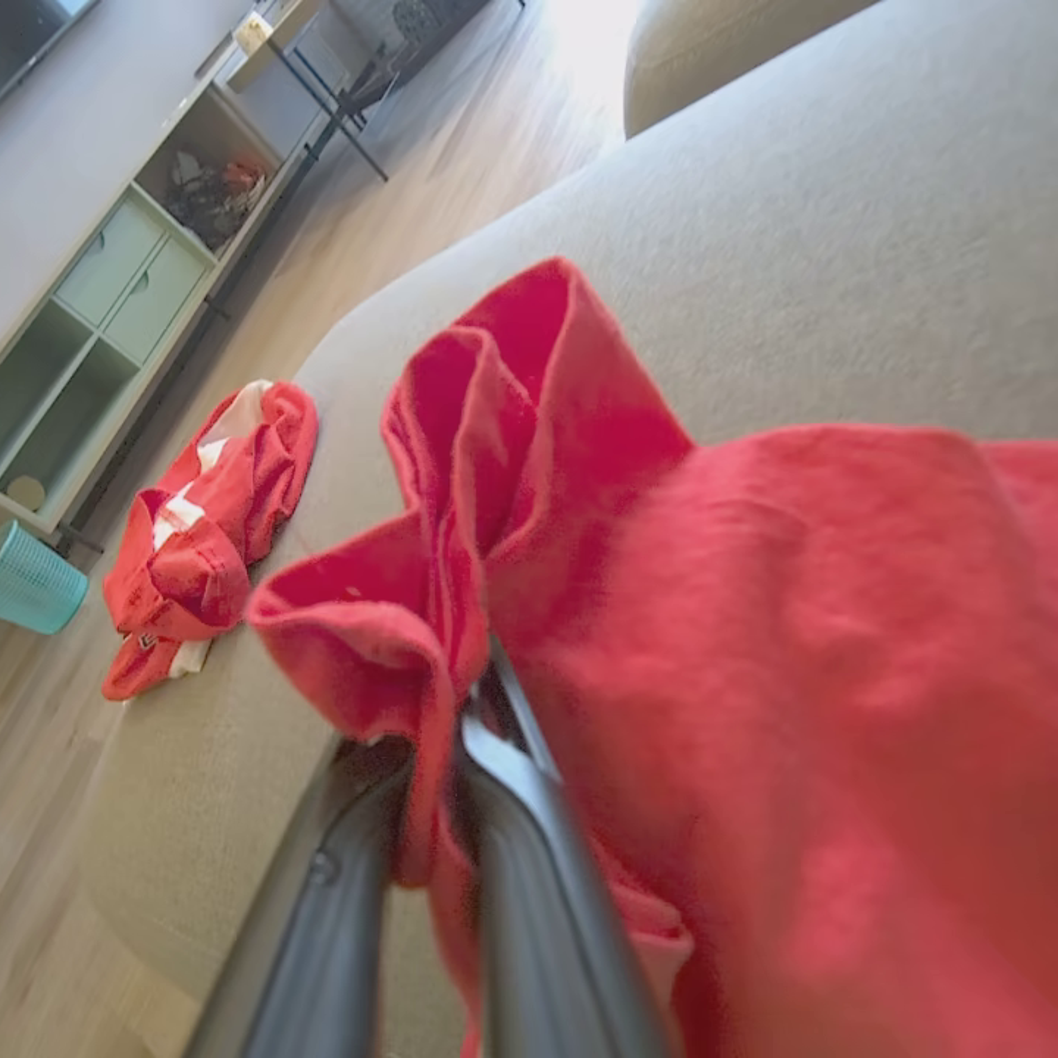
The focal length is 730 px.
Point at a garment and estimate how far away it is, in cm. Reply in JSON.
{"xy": [206, 519], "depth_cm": 42.0}
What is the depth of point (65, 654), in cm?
187.9
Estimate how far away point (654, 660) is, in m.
0.138
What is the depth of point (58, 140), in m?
2.300
